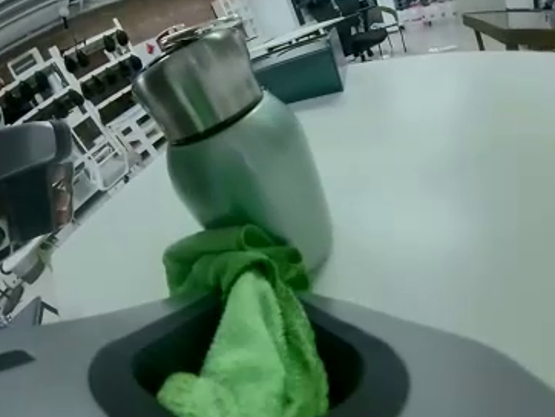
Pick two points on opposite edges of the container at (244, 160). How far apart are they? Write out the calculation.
True span: about 6.5 cm
Edges: (177, 194), (303, 131)
Apparent span = sqrt((303 - 177)^2 + (194 - 131)^2) = 141 px
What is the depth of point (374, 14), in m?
2.564
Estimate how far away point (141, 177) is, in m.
0.391
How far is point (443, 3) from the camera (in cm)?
276.6
